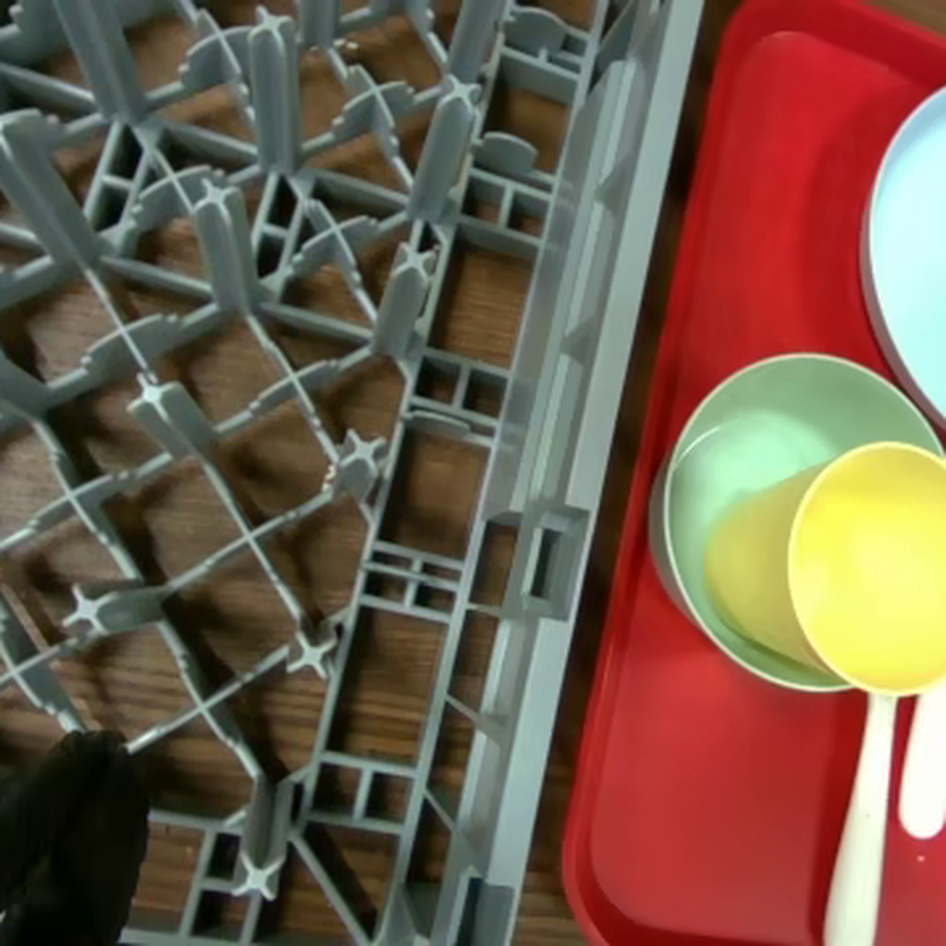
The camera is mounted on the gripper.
Would turning the camera to the left make the yellow cup drift toward the edge of the frame? -> yes
Someone who gets it right says the yellow cup is on which side of the gripper in the camera view, left or right? -> right
Pushing it toward the image centre, which direction does the red tray at column 718, row 752 go: right or left? -> left
